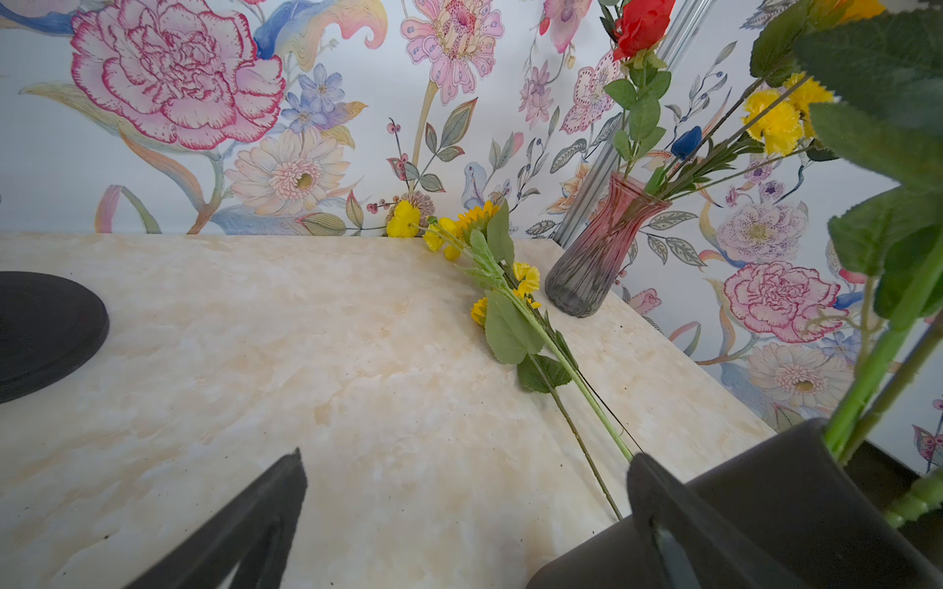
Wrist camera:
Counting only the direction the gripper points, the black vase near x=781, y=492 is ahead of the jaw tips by 1.3 cm.
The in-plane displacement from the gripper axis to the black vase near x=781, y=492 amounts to 11.5 cm right and 2.9 cm down.
